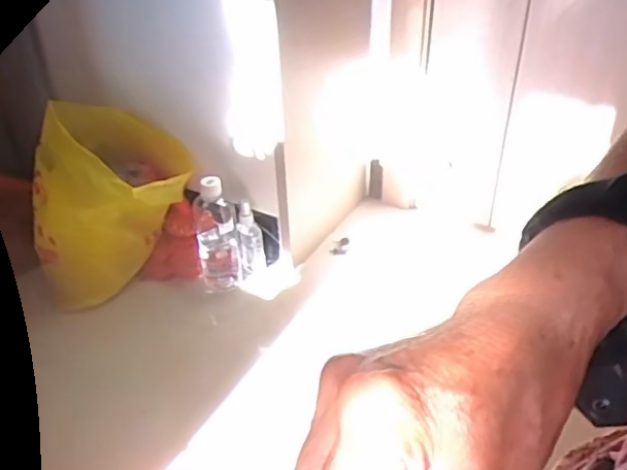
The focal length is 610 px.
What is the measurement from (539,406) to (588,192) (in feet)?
0.33

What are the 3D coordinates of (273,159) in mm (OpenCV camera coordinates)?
(-60, -115, 922)

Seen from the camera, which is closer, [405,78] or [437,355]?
[437,355]

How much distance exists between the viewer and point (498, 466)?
178mm

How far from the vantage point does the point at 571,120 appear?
3.054 feet

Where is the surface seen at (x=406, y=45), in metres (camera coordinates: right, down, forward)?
(0.161, -0.326, 1.044)

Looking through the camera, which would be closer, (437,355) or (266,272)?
(437,355)

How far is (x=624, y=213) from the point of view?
235 millimetres

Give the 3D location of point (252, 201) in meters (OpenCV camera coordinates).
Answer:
(-0.104, -0.057, 1.028)

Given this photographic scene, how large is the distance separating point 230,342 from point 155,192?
0.26 metres

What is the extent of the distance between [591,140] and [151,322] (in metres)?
0.74

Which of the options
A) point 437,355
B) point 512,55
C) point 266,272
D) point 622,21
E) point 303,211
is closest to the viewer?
point 437,355

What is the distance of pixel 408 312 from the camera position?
1059 millimetres

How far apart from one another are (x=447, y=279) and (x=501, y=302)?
35.47 inches

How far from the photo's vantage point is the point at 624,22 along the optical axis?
84.0 cm

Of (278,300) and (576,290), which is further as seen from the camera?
(278,300)

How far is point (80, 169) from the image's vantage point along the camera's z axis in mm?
903

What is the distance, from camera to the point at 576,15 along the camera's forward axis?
0.85 m

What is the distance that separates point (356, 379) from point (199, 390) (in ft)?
2.49

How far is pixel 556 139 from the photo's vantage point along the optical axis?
960mm

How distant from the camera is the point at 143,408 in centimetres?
85.5

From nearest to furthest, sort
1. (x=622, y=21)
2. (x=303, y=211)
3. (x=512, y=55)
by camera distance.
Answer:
(x=622, y=21) → (x=512, y=55) → (x=303, y=211)

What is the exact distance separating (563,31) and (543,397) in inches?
31.98
